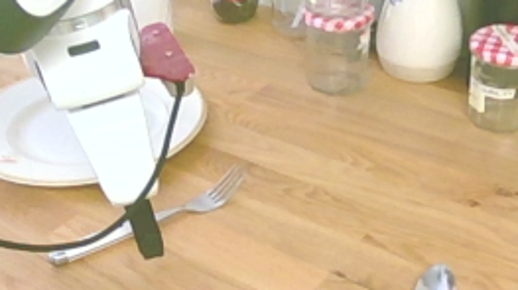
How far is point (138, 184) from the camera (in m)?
0.552
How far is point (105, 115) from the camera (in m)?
0.527
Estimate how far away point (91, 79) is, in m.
0.513
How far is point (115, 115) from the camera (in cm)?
52.8
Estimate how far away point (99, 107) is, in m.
0.528
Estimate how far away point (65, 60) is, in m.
0.522
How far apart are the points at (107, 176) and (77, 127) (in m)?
0.040
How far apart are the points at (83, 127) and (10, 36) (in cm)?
9.1
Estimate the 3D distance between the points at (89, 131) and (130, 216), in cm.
10.7
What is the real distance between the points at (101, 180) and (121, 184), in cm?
1.4
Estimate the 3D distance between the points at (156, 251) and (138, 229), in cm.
3.2
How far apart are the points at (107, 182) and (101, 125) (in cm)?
4.1
